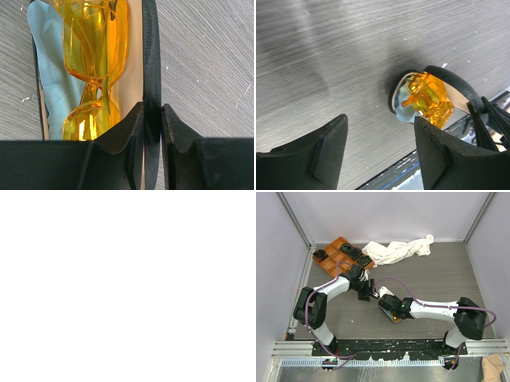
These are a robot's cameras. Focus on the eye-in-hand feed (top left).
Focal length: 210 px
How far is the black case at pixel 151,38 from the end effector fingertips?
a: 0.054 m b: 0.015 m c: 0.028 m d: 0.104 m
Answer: a
